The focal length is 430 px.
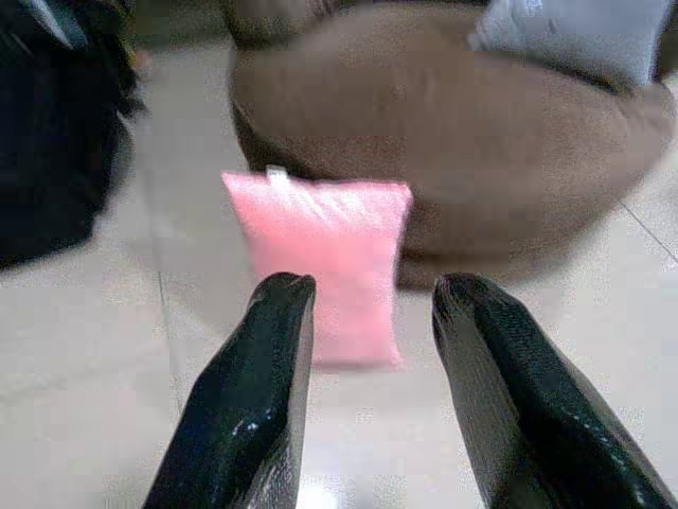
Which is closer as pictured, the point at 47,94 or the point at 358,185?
the point at 358,185

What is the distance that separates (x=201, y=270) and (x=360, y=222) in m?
0.484

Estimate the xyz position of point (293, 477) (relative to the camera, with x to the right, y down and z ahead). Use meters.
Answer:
(-0.007, 0.040, 0.073)

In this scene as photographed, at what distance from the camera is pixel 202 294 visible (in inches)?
35.31

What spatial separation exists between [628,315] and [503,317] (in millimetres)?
994

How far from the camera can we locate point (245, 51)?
0.802 m

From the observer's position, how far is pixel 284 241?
60.9cm

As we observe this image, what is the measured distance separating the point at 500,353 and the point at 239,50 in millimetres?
868

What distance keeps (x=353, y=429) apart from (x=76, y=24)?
1.227 metres

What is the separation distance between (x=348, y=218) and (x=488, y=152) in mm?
224

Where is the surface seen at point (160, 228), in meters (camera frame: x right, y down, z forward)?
(-0.407, -0.043, 0.985)

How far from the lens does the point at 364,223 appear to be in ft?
1.895

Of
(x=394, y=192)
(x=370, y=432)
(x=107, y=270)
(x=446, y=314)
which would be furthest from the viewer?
(x=107, y=270)

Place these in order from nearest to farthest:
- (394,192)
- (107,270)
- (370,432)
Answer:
(394,192) → (370,432) → (107,270)

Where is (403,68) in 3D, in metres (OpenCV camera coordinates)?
(0.107, -0.288, 0.688)

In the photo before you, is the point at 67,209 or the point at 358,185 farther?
the point at 67,209

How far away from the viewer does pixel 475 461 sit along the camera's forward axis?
0.080m

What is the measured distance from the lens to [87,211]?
94.8 cm

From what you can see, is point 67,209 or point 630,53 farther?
point 67,209

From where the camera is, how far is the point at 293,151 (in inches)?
25.58

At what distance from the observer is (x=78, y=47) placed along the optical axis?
1.070 m

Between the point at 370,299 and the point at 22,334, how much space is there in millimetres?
709

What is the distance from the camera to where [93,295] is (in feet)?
2.920
